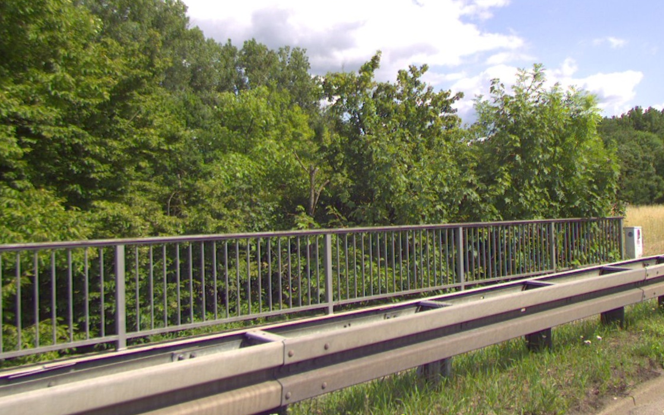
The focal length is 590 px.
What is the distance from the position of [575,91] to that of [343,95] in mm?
5935

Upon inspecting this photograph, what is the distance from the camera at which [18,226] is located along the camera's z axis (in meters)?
7.60

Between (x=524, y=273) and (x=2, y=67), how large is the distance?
28.5ft

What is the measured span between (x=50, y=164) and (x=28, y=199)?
185 cm

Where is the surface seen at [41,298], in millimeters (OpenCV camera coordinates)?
(-4583, 1375, 9373)

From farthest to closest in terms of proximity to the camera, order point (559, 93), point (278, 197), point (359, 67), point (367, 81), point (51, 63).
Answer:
point (278, 197) > point (359, 67) > point (367, 81) > point (559, 93) > point (51, 63)

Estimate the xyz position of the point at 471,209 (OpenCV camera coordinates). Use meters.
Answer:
(2.43, 0.03, 10.21)

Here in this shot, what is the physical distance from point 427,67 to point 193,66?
63563 millimetres

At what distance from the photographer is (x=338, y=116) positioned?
15837 mm

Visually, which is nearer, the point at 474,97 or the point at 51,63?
the point at 51,63

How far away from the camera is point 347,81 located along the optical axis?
14.6m

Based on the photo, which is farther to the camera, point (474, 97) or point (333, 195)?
point (333, 195)

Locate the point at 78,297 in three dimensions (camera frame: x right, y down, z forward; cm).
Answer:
(-402, 136, 940)

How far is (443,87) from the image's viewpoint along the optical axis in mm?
15544

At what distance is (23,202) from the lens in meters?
8.35

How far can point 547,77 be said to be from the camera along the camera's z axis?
11.4m

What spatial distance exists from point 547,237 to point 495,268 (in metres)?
1.01

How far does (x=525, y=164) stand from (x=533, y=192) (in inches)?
44.2

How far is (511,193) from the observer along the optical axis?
33.3ft

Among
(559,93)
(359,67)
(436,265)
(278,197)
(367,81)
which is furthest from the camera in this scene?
(278,197)

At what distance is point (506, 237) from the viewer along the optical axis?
30.8 ft

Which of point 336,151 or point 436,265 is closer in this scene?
point 436,265

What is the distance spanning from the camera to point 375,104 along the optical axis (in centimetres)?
1588
